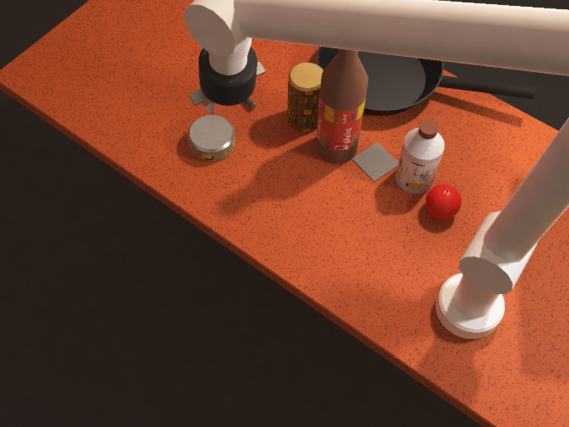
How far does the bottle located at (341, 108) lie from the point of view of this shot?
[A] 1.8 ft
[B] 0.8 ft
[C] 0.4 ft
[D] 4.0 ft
[D]
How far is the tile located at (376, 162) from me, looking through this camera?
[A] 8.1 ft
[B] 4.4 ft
[B]
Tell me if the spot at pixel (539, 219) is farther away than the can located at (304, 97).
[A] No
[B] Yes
[A]
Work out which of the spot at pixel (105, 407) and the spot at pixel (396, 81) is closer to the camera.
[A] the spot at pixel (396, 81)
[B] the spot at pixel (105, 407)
[A]
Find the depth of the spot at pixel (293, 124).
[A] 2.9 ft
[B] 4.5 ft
[B]
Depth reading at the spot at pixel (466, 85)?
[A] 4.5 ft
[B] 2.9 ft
[A]
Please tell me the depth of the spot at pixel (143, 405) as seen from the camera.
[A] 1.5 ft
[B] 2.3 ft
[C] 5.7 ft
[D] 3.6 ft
[C]
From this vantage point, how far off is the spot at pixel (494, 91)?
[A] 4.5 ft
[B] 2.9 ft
[A]
